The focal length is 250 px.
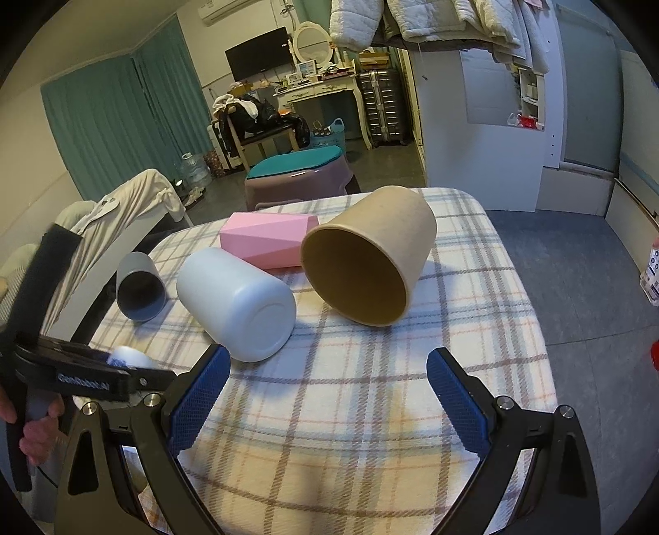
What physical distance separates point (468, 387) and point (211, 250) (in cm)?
22.4

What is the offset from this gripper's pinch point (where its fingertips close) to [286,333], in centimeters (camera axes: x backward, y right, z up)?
(-6.6, -3.5, -0.9)

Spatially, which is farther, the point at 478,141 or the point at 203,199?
the point at 203,199

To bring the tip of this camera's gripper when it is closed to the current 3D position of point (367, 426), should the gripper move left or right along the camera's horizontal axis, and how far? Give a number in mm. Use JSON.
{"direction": "right", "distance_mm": 23}

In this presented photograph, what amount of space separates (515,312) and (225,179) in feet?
9.591

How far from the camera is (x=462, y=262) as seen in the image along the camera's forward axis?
0.217 m

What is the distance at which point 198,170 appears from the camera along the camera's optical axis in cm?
243.9

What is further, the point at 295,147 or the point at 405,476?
the point at 295,147

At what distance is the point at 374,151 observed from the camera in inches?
78.15

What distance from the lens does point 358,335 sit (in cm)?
19.2

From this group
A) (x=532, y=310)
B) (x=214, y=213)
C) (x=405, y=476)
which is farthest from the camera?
(x=214, y=213)

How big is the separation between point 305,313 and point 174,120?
3882 millimetres

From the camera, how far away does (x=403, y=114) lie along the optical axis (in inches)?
71.24

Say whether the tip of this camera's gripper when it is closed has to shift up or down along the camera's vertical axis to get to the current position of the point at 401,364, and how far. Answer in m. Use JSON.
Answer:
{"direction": "down", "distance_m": 0.025}

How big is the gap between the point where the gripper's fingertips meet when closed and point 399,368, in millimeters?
64

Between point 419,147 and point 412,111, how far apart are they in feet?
1.369

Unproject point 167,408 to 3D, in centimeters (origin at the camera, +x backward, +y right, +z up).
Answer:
(-6.2, -5.2, -4.3)

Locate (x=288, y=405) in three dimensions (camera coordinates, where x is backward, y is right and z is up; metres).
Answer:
(-0.162, -0.029, -0.092)

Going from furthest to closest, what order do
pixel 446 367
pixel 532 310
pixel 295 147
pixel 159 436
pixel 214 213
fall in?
pixel 214 213 > pixel 295 147 > pixel 532 310 > pixel 446 367 > pixel 159 436

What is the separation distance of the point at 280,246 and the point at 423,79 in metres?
0.964

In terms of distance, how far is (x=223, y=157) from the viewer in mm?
2478

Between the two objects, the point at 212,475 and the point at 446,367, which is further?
the point at 212,475

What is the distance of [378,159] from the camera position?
1834mm

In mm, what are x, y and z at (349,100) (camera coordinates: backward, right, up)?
(-1889, 177, 1588)

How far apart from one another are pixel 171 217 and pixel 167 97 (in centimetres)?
235.4

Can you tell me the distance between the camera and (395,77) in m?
1.575

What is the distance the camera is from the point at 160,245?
44.7 centimetres
